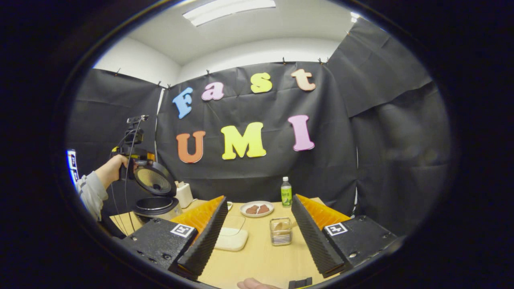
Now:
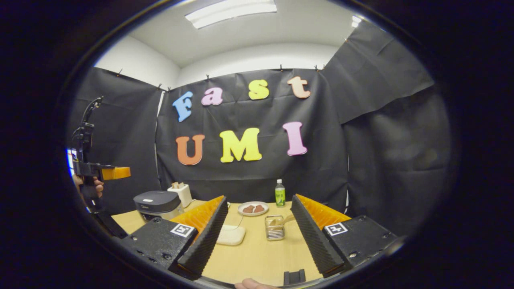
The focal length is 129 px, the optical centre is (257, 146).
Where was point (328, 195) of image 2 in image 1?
[336, 193]
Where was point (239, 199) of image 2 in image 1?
[242, 199]
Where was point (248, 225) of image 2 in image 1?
[251, 228]
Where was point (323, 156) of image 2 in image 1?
[331, 151]
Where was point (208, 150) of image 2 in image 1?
[209, 147]
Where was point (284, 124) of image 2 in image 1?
[290, 118]
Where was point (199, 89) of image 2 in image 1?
[199, 84]
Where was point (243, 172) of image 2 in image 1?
[246, 169]
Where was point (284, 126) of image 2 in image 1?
[289, 119]
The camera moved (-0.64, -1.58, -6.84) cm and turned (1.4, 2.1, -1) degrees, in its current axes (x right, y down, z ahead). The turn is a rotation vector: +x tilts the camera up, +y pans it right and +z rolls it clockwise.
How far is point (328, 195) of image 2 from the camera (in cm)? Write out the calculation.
In image 1: (336, 193)
Lens distortion: too large to triangulate
Estimated depth ≈ 96.9 cm
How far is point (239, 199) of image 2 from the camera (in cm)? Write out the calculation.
In image 1: (242, 199)
Lens distortion: too large to triangulate
Estimated depth ≈ 103.7 cm
